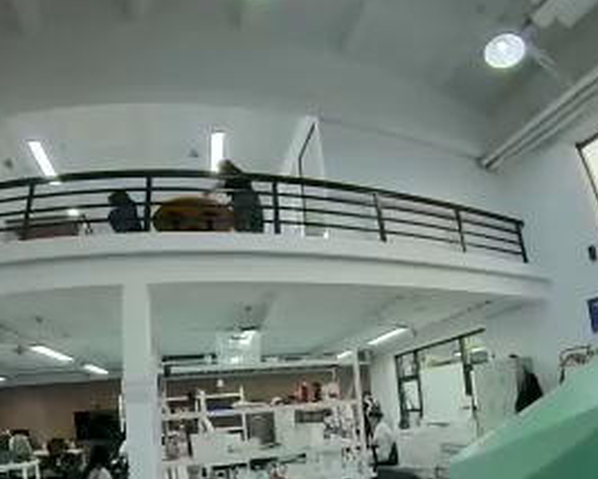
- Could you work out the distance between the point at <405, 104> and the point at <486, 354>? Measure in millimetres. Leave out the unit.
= 4176
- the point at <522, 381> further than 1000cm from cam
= No
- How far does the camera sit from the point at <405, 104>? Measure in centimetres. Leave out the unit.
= 522.8
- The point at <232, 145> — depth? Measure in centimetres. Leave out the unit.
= 628.3
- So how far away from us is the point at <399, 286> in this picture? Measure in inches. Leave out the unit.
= 142.8
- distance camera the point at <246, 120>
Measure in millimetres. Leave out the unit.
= 5834
